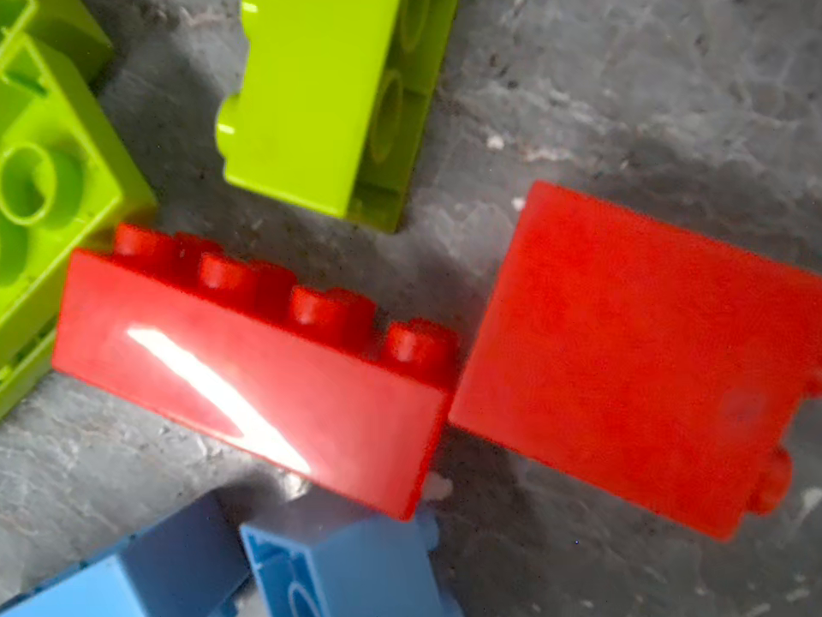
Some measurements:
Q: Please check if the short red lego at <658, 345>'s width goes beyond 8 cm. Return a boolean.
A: False
